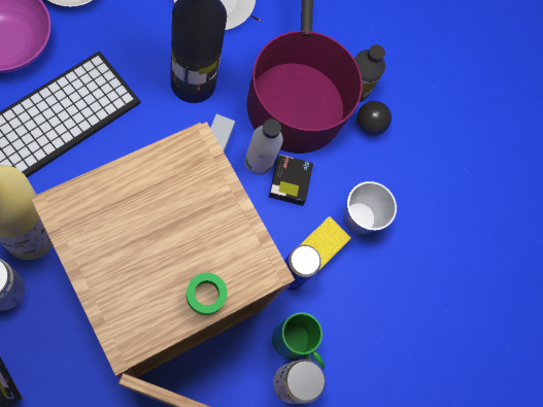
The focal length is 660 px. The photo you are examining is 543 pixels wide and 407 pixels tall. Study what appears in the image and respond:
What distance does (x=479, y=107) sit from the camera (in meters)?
1.352

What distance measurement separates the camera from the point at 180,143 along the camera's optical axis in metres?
0.922

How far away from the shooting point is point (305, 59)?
1.293 meters

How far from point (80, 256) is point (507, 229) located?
82.4cm

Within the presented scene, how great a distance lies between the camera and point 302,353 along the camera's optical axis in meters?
1.044

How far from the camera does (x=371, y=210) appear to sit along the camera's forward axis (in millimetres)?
1243

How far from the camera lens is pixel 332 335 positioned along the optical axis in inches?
45.86

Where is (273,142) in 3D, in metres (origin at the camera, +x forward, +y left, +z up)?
(1.109, -0.003, 0.103)

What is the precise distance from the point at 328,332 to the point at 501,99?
613mm

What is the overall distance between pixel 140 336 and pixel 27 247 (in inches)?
12.72

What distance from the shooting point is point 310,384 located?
1.013 m

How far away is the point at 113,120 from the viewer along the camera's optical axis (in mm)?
1213

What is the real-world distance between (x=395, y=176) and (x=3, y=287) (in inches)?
28.73

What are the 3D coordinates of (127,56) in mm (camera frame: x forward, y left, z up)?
(1262, 279, 285)

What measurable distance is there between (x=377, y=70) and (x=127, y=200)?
0.559 metres

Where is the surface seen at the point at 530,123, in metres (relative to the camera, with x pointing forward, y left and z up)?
(1.360, -0.531, 0.165)

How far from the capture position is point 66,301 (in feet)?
3.640
